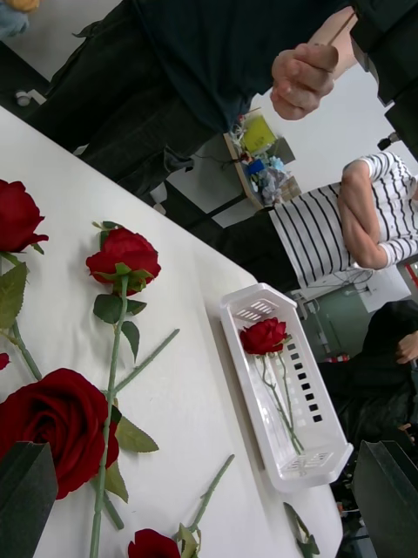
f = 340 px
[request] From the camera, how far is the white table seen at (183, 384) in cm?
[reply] 50.7 cm
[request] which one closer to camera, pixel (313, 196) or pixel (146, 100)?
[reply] Pixel (146, 100)
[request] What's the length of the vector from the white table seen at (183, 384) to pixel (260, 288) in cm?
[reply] 27.5 cm
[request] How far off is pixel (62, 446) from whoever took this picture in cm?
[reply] 24.3 cm
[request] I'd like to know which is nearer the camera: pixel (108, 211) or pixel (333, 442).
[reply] Pixel (108, 211)
